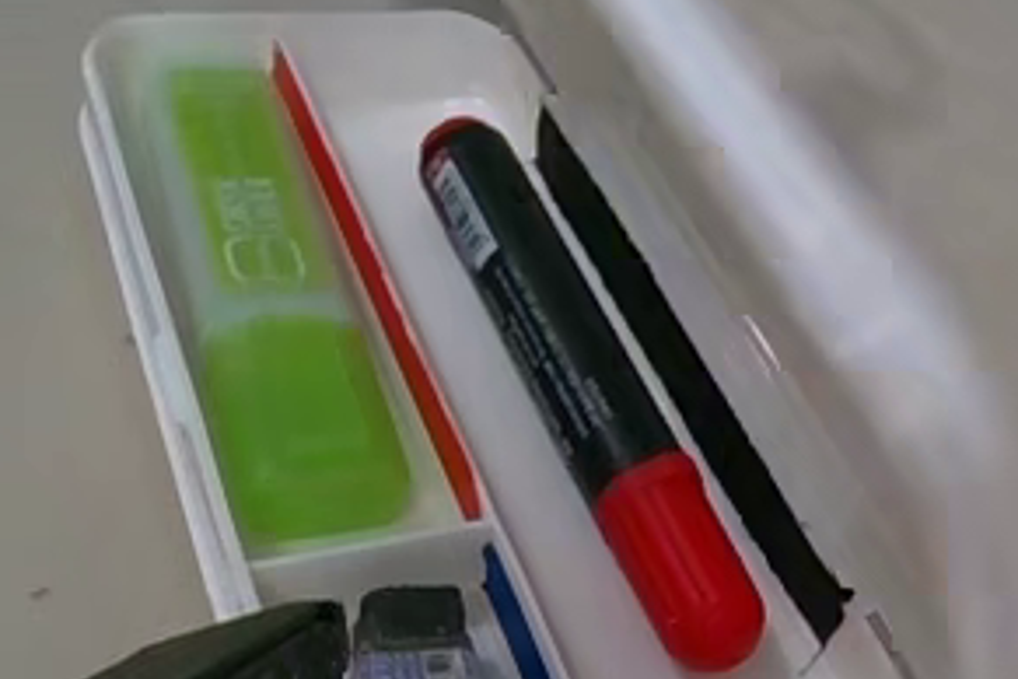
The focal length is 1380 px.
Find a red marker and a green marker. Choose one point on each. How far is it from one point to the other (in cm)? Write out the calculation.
Red marker: at (627, 460), depth ≈ 22.3 cm
Green marker: at (292, 397), depth ≈ 22.0 cm
Gap in the image plane ≈ 5.4 cm
Depth gap = 22.3 - 22.0 = 0.3 cm
Straight-line distance = √(gap in the image plane² + depth gap²) = √(5.4² + 0.3²) = 5.4 cm
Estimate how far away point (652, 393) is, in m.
0.237
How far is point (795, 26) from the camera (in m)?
0.364
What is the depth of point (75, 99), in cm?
27.4
